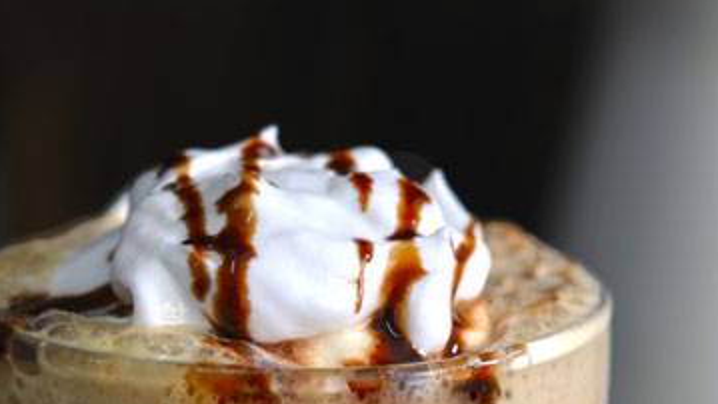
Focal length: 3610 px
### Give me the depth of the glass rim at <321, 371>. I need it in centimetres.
43

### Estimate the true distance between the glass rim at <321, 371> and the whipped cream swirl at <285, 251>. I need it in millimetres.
16

